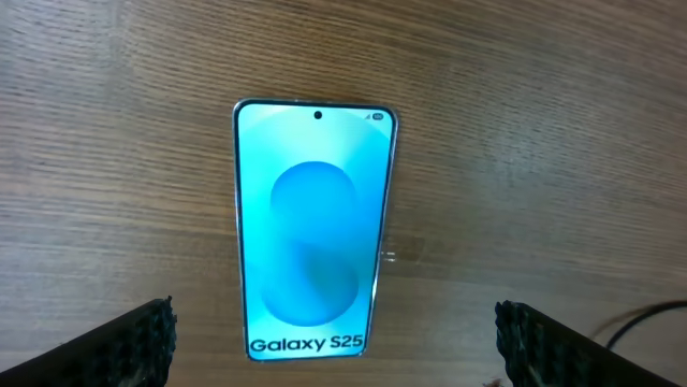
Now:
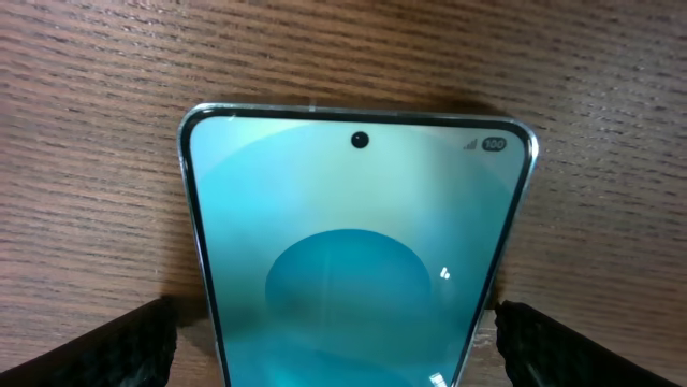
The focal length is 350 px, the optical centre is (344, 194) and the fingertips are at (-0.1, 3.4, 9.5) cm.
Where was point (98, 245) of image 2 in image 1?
[172, 181]
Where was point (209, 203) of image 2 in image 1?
[243, 149]
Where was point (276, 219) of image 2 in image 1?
[278, 156]
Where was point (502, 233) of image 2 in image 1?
[388, 164]
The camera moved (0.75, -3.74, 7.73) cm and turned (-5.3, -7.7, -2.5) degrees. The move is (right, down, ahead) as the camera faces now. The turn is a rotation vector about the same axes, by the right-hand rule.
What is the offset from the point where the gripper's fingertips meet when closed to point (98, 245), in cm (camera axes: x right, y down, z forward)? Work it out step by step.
Same point in image 1: (172, 181)
Lens distortion: small
Corrected for the turn = (172, 181) rotated by (5.3, 7.7, 2.5) degrees = (227, 144)
Disparity in x = 227 - 98 = 129 px
Pixels from centre = 227 - 344 = -117 px
Depth = (focal length · move right - pixels from centre · move ahead) / disparity = (350 · 0.75 - (-117) · 7.73) / 129 = (262.5 - (-904.41)) / 129 = 1166.91 / 129 = 9.0 cm
Right of the camera = (x - centre x) · depth / focal length = (98 - 344) · 9.0 / 350 = -6.3 cm
Down from the camera = (y - centre y) · depth / focal length = (245 - 194) · 9.0 / 350 = 1.3 cm
From the fingertips = (right, down, depth) - fingertips = (-6.3, 1.3, 9.0) - (-0.1, 3.4, 9.5) = (-6.2, -2.1, -0.5) cm
Between the fingers? no
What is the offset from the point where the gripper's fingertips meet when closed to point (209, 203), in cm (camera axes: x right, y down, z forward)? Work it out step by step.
Same point in image 1: (243, 149)
Lens distortion: small
Corrected for the turn = (243, 149) rotated by (5.3, 7.7, 2.5) degrees = (294, 114)
Disparity in y = 114 - 203 = -89 px
Pixels from centre = 114 - 194 = -80 px
Depth = (focal length · move down - pixels from centre · move ahead) / disparity = (350 · (-3.74) - (-80) · 7.73) / (-89) = (-1309 - (-618.4)) / (-89) = -690.6 / (-89) = 7.8 cm
Right of the camera = (x - centre x) · depth / focal length = (209 - 344) · 7.8 / 350 = -3.0 cm
Down from the camera = (y - centre y) · depth / focal length = (203 - 194) · 7.8 / 350 = 0.2 cm
From the fingertips = (right, down, depth) - fingertips = (-3.0, 0.2, 7.8) - (-0.1, 3.4, 9.5) = (-2.9, -3.2, -1.7) cm
Between the fingers? no
